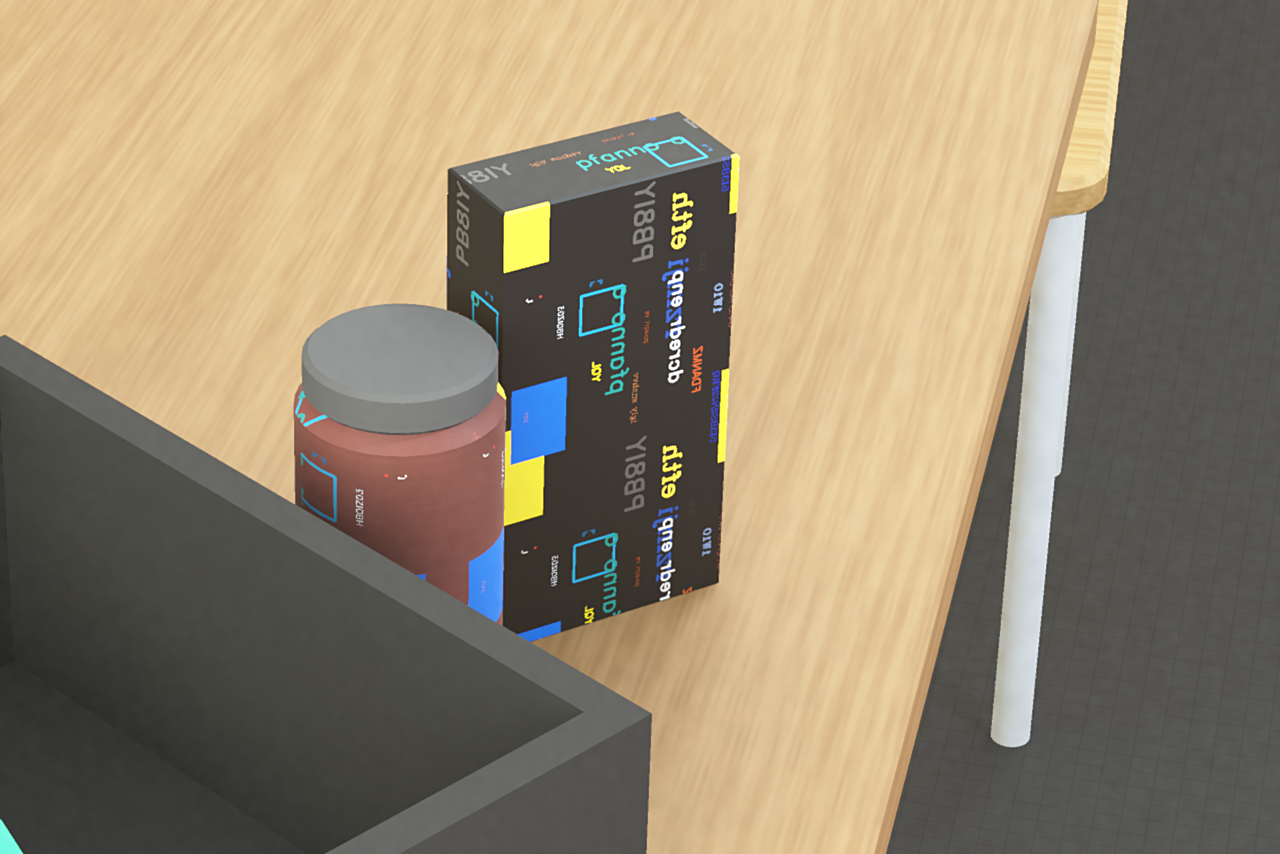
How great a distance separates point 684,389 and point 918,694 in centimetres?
13.3

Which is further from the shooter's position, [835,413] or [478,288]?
[835,413]

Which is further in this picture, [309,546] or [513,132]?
[513,132]

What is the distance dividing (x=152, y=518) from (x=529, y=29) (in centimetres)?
59.3

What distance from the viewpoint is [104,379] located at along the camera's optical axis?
5.200 feet

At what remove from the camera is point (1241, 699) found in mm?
3056

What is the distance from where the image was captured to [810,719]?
140.3cm

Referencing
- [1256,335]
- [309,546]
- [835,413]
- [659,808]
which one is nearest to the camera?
[309,546]

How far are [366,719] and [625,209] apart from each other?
20.5cm

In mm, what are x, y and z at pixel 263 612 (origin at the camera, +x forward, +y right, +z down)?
(1293, -118, 58)

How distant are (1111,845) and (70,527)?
1643 mm

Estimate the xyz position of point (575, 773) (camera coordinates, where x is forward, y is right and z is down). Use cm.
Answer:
(117.7, -1.8, 9.8)

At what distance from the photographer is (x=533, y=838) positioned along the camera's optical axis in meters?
1.174

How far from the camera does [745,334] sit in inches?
64.20

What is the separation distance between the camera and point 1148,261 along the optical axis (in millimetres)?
3640

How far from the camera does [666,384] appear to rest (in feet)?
4.647

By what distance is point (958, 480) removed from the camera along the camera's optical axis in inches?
60.65

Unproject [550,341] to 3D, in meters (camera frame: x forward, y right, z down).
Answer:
(1.380, -0.030, -0.028)

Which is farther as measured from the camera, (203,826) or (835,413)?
(835,413)

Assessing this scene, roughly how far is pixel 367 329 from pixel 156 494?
91 mm

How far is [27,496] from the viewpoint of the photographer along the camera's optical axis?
1.369m

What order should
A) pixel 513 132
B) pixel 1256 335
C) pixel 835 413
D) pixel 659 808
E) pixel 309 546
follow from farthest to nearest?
pixel 1256 335
pixel 513 132
pixel 835 413
pixel 659 808
pixel 309 546

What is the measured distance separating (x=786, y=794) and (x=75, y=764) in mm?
234
